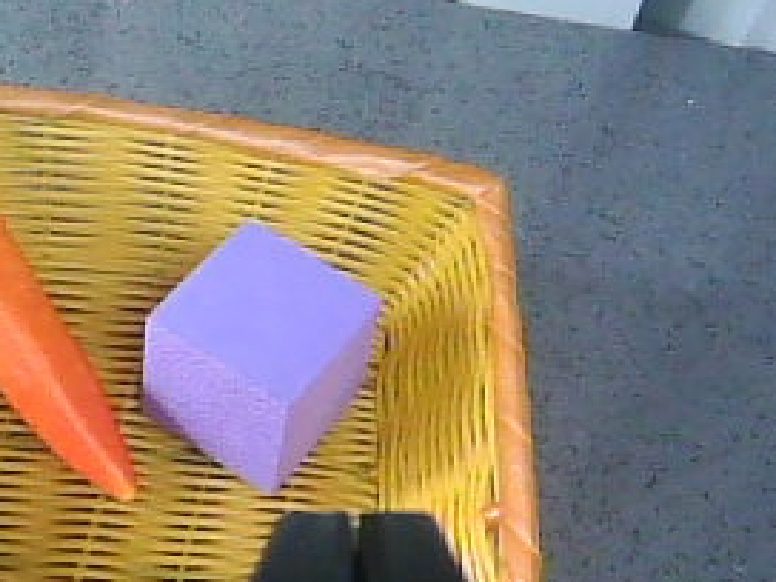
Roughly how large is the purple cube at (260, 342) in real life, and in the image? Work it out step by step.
Physical size ≈ 8.0 cm
Edge pixels: (195, 442), (318, 256)
Apparent size = √((318 − 195)² + (442 − 256)²) = 223 px
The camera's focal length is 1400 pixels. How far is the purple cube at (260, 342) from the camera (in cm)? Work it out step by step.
Distance = focal length × physical size ÷ apparent size = 1400 × 8.0 ÷ 223 = 50.2 cm
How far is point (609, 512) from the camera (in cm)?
54.9
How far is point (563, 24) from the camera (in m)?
0.734
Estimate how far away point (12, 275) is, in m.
0.492
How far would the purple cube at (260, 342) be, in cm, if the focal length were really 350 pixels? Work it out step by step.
Distance = focal length × physical size ÷ apparent size = 350 × 8.0 ÷ 223 = 12.6 cm
